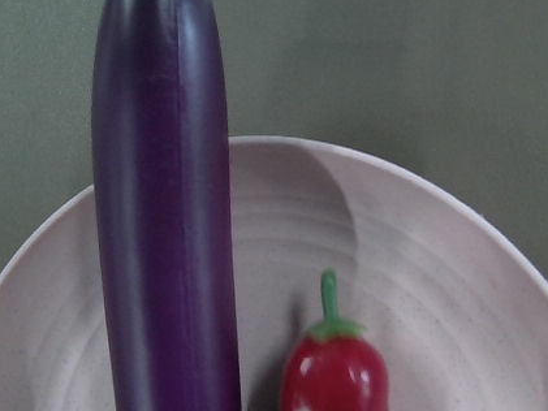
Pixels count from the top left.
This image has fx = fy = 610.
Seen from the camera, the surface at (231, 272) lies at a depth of 18.6 cm.
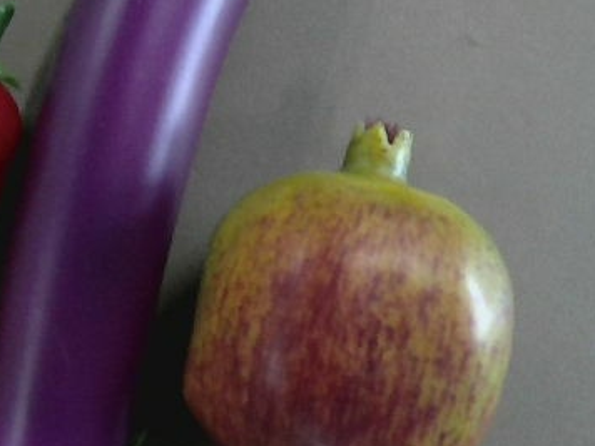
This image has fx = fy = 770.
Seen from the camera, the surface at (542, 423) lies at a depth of 23.2 cm.
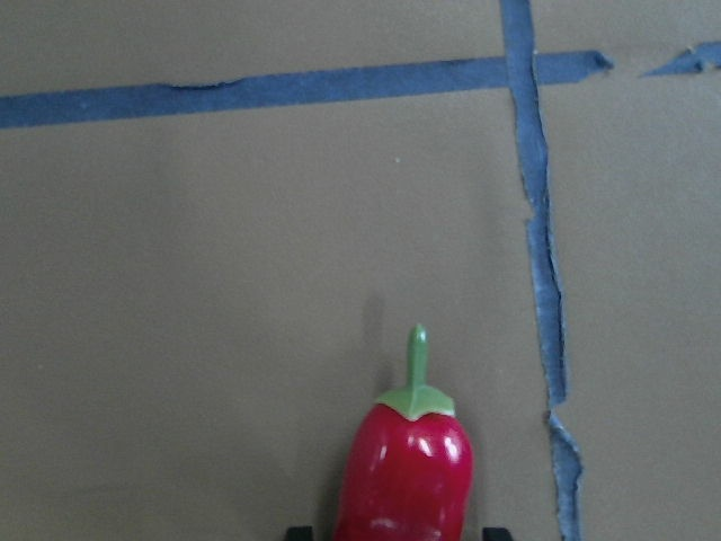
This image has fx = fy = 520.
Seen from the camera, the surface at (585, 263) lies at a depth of 16.4 cm.
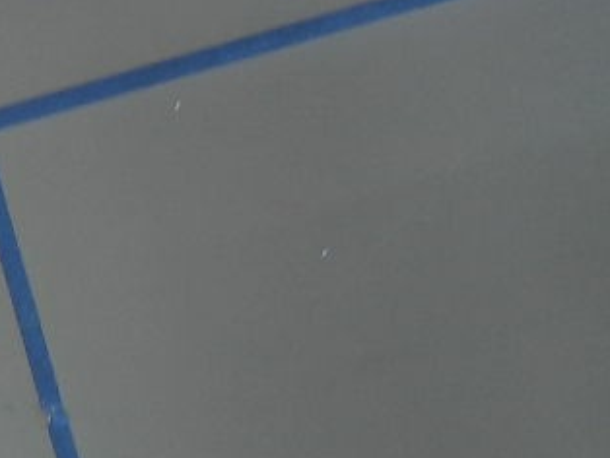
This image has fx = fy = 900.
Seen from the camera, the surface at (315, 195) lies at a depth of 41.7 cm.
